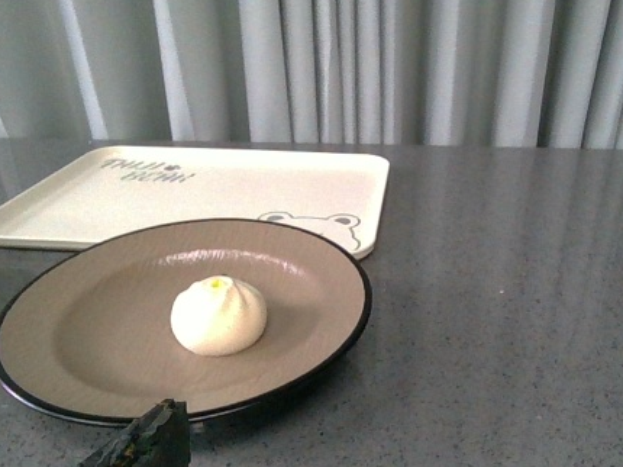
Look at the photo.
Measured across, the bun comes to 5.8 cm.
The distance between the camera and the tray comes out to 62.4 cm.
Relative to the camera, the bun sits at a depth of 33.4 cm.
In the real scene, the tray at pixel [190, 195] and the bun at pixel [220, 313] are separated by 33.0 cm, point to point.
